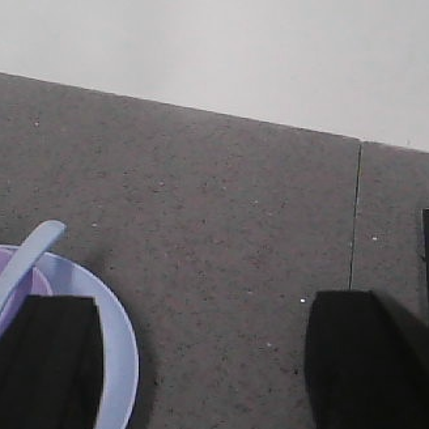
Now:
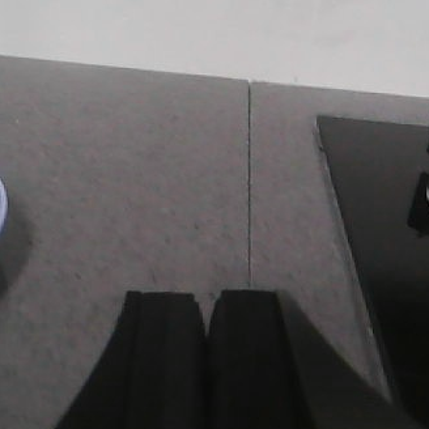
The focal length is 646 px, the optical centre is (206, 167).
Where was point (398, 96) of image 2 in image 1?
out of view
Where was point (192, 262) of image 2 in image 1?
[290, 419]
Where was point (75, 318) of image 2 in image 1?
out of view
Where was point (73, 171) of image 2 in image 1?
[191, 282]
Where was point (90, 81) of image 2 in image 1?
[208, 140]
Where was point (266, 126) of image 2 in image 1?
[371, 217]
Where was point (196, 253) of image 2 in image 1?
[294, 407]
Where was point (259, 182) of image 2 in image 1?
hidden
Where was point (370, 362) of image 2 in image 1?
out of view
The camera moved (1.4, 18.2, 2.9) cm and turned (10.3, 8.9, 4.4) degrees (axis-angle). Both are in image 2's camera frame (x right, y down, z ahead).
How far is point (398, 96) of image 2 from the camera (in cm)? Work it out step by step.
In image 1: out of view, so can't triangulate
Depth by eye ≈ 67.1 cm
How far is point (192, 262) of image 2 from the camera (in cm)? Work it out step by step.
In image 1: (290, 419)
Lens distortion: small
Without the rotation = (290, 419) rotated by (-10.3, -8.9, -4.4) degrees = (217, 557)
Shift in y = 557 - 262 = 295 px
Pixels from centre = 557 - 167 = 390 px
Depth = (focal length × move down - pixels from centre × move ahead) / shift = (646 × 18.2 - 390 × 2.9) / 295 = (11757.2 - 1131) / 295 = 10626.2 / 295 = 36.0 cm
